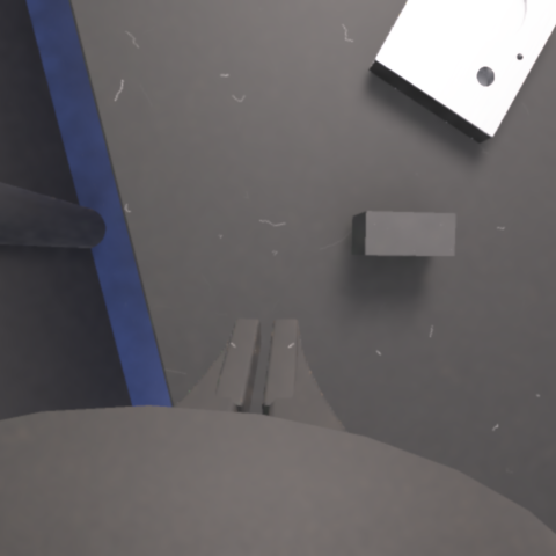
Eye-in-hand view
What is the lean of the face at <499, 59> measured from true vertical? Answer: 90°
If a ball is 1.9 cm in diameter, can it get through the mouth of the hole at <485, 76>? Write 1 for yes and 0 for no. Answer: 0
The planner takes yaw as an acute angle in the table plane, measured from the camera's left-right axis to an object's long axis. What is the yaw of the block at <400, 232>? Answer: 1°
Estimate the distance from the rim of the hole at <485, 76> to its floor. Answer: 0.9 cm
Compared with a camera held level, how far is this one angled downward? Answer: 85°
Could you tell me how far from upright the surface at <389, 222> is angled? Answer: 90°
